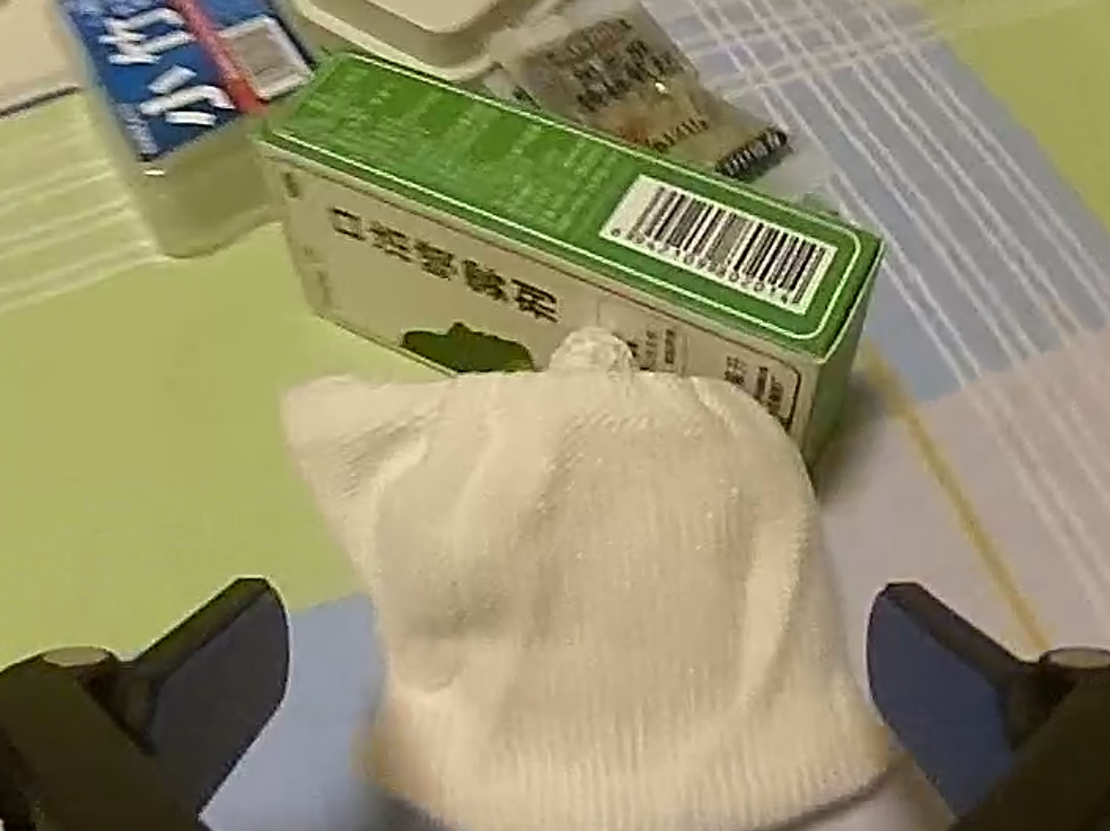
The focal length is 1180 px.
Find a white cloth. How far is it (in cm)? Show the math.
Pixel: (606, 624)
Opposite edges: (380, 653), (824, 530)
Span in pixels = sqrt((824 - 380)**2 + (653 - 530)**2) = 461 px
True span ~ 7.5 cm
Distance = focal length * true span / span in pixels = 1180 * 7.5 / 461 = 19.2 cm
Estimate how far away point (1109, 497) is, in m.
0.229
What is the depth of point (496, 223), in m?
0.203
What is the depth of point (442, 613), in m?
0.179
